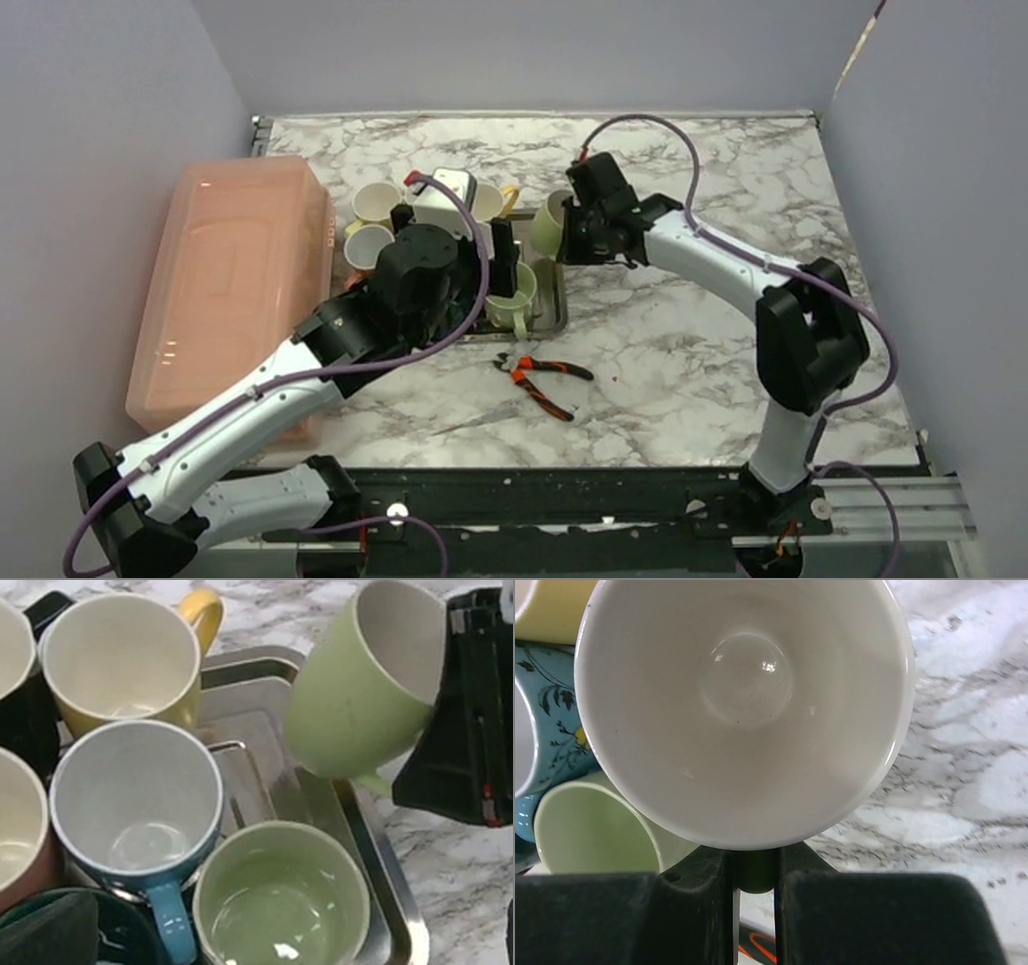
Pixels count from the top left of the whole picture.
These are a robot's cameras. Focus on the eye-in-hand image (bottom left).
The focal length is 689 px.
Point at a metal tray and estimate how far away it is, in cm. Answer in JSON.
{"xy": [397, 921], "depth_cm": 43.2}
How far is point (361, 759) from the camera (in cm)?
37.8
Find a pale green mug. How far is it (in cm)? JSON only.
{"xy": [371, 677], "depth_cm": 32.5}
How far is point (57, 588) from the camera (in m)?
0.490
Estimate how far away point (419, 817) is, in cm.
47.2
